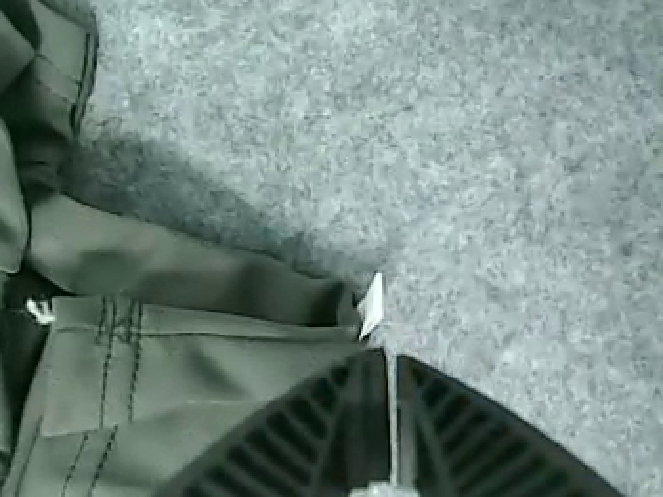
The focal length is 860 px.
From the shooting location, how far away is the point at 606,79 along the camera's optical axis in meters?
0.209

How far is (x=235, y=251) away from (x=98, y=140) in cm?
5.0

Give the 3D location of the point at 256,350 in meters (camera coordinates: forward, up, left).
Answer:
(0.206, -0.024, 0.017)

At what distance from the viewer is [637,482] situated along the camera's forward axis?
234mm

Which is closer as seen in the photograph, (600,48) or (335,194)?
(600,48)

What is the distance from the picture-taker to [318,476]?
0.102 meters

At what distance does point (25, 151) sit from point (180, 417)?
7.7 centimetres

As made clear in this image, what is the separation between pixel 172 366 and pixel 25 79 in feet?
0.270

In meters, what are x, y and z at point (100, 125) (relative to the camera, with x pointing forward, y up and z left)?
(0.235, 0.032, 0.060)

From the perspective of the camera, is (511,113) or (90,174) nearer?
(511,113)

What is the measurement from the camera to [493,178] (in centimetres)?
22.0

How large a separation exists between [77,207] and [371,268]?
74 millimetres

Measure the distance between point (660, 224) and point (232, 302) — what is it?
11.1 cm

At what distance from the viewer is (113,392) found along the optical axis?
20.6cm

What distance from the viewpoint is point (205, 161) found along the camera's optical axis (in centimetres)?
23.2

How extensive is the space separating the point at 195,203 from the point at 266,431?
0.133 meters

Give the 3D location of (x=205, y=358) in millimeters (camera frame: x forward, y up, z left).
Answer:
(204, -25, 29)

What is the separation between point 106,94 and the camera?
233mm

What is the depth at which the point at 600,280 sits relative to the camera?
0.221m

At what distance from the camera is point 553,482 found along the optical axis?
0.096m
